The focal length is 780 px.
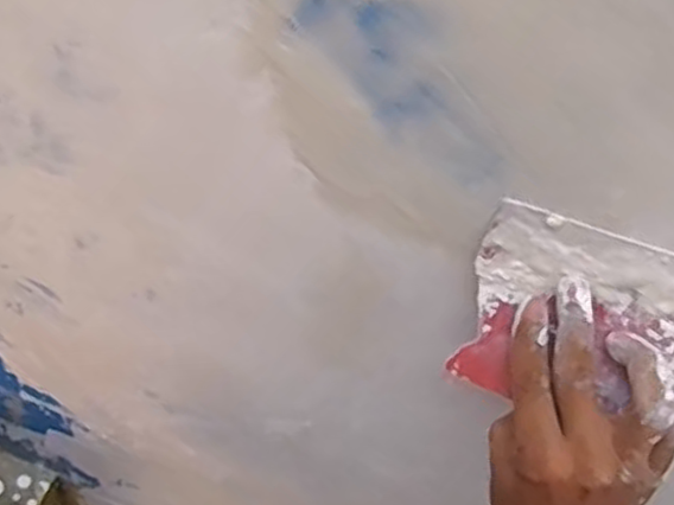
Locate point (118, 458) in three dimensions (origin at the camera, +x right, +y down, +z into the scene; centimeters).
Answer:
(-23.1, 21.7, 78.9)

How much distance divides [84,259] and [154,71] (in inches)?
7.80

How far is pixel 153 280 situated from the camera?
1.794ft

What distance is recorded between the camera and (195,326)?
1.896 feet

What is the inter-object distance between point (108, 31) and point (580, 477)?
0.325 metres

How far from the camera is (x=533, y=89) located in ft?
1.172

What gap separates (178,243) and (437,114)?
0.672ft

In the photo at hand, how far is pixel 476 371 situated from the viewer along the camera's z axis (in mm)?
442

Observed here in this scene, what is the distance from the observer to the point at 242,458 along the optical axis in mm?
701

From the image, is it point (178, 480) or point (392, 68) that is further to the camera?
point (178, 480)

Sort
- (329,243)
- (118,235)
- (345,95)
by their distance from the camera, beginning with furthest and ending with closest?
(118,235)
(329,243)
(345,95)

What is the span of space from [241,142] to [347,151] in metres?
0.059

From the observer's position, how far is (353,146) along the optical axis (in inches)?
16.01

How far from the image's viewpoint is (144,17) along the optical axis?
384 millimetres

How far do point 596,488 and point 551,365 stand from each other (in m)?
0.063

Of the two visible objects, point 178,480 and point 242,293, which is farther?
point 178,480

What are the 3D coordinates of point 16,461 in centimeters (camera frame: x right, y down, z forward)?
(-38.1, 24.9, 87.0)

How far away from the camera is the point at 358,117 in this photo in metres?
0.392

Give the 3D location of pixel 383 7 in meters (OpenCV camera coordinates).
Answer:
(0.018, -0.105, 0.349)

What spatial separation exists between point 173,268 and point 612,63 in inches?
12.07

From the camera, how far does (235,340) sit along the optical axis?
0.579m

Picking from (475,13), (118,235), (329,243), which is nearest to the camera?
(475,13)

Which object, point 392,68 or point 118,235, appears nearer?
point 392,68
